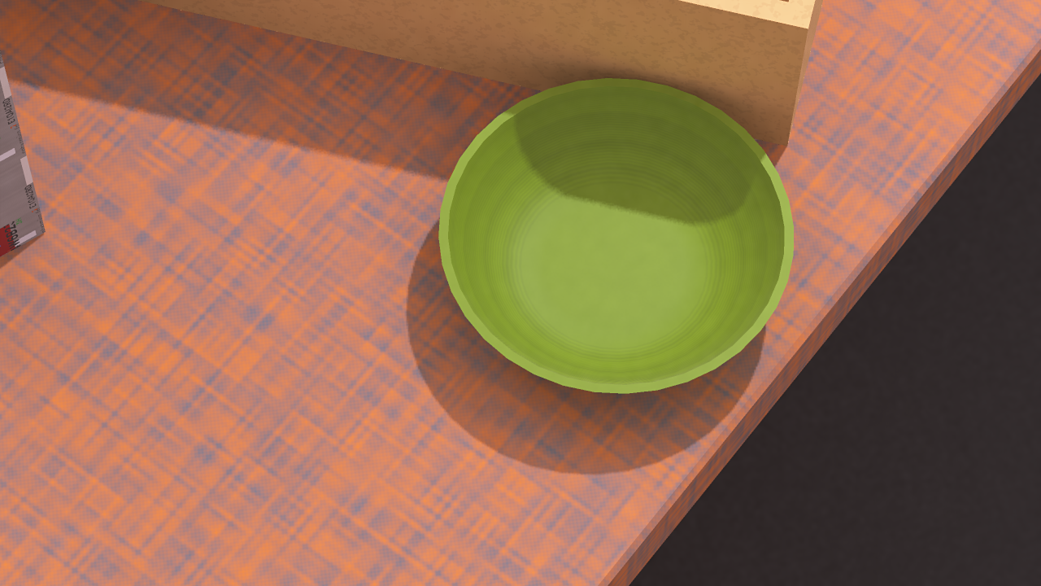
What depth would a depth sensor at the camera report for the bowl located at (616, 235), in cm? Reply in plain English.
Approximately 107.0 centimeters.

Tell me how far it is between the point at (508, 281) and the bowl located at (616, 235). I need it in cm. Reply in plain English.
That's roughly 3.9 centimeters.

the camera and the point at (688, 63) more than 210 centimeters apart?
No

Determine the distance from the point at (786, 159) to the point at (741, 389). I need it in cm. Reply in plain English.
8.6 centimeters or so.

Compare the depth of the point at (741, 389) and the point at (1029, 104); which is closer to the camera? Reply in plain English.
The point at (741, 389), it seems.

